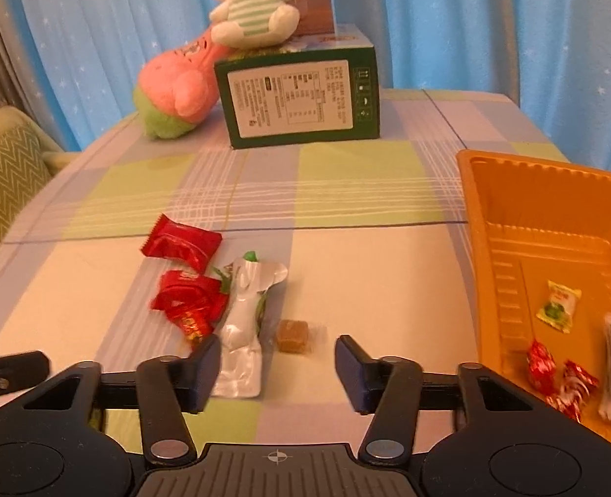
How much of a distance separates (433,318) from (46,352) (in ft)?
1.075

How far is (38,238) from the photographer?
15.41 inches

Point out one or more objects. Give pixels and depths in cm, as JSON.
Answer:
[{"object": "red packets", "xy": [183, 243], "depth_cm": 31.0}, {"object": "orange tray", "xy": [488, 259], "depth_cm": 21.0}, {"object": "brown candy", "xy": [293, 337], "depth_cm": 24.9}, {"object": "green-yellow candy", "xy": [560, 306], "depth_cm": 23.1}, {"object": "silver pouch", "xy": [246, 323], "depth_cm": 25.0}]

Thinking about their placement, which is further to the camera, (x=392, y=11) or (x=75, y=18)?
(x=75, y=18)

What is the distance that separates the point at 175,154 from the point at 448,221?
0.386 metres

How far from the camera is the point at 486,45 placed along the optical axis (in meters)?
0.577

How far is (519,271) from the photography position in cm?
27.9

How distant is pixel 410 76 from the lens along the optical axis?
71.7 centimetres

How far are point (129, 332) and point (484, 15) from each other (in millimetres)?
757

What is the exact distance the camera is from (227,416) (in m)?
0.218

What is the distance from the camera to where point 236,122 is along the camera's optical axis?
46.4cm

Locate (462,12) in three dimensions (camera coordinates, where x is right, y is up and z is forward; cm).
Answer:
(32.2, 46.8, 57.7)

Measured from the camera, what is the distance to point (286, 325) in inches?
10.12

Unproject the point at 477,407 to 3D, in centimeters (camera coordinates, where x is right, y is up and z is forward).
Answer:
(3.7, -3.4, 6.8)

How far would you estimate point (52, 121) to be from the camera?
112.9 centimetres

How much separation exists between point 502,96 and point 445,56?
161 millimetres

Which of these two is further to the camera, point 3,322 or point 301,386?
point 3,322

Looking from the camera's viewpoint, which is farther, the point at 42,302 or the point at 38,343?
the point at 42,302
